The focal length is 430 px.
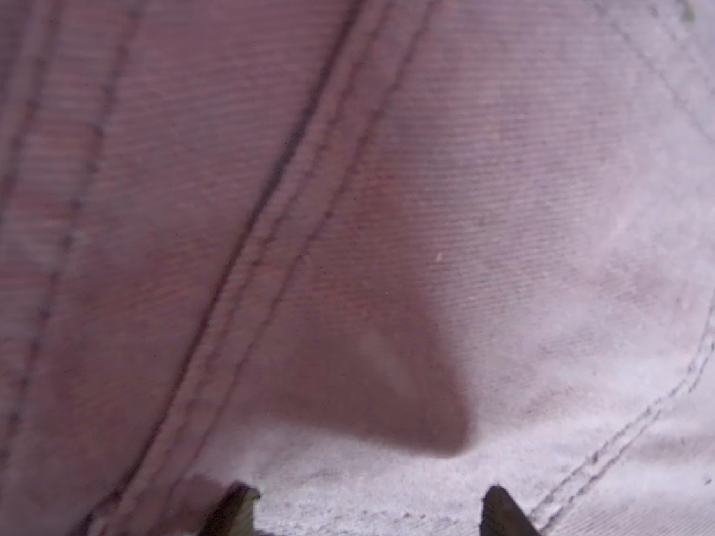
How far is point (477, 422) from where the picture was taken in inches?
4.11

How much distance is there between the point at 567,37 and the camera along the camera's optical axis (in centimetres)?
8.4

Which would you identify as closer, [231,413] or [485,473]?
[231,413]

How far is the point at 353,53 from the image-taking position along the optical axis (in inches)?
3.00

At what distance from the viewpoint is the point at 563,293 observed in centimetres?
10.2

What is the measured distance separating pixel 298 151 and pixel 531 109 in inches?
1.91

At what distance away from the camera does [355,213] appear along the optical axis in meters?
0.085

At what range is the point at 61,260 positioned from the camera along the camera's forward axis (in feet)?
0.233

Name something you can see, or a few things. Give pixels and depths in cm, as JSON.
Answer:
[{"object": "seamed cloth", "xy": [488, 219], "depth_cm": 9.3}]

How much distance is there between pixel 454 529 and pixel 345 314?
0.226 ft

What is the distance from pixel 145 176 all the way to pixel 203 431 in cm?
4.7

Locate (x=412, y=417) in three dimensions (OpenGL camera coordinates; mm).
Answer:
(13, -32, -99)

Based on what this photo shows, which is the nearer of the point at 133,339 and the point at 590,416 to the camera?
the point at 133,339

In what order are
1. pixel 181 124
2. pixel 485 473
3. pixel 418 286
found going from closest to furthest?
pixel 181 124 → pixel 418 286 → pixel 485 473

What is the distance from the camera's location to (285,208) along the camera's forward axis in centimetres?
8.0

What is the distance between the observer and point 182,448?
8.5 centimetres

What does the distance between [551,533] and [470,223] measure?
0.307 feet

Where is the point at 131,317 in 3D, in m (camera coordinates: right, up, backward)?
(-0.040, -0.008, -0.077)
